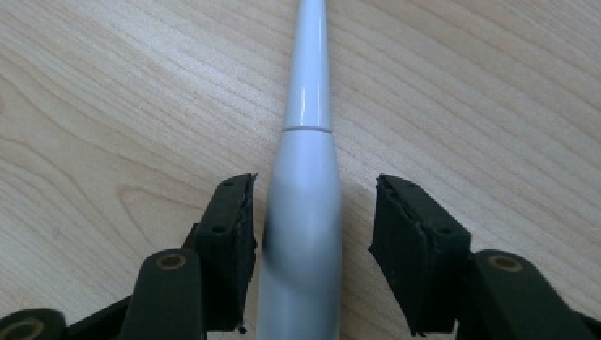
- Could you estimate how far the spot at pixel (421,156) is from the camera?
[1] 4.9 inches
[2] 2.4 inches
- 1
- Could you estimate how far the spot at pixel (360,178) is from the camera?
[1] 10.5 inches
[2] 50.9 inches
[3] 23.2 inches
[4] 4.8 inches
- 4
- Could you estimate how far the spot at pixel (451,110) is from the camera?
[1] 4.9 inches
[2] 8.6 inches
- 1
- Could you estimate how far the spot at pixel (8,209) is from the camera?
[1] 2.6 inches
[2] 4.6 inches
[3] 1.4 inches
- 2
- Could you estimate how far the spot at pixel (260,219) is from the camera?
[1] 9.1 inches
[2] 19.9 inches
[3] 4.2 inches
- 3
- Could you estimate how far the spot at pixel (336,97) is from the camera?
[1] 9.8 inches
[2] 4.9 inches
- 2
